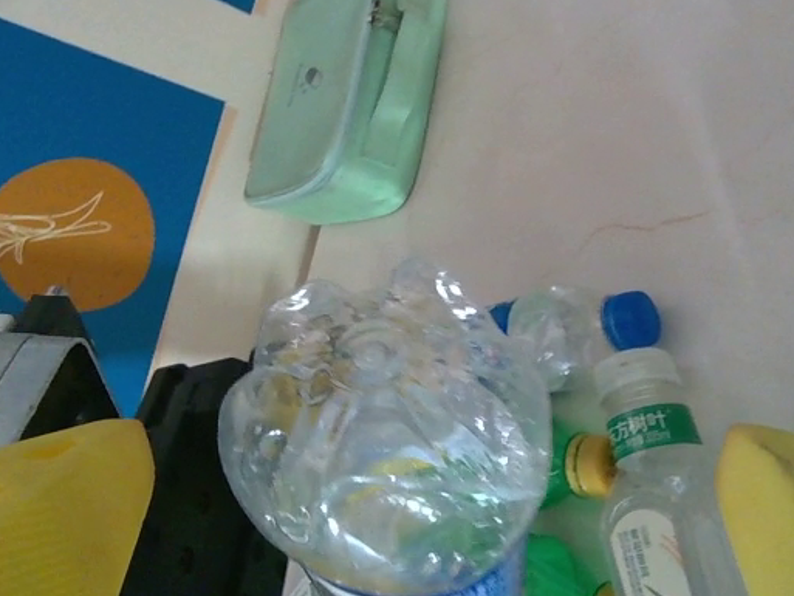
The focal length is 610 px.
If the arm jogs its gripper a bit to the left in the camera image, does that move it toward or away from the white cap at 643,364?
away from
Which way should the gripper drift, left or right, to bump into the green bottle at 557,581?
right
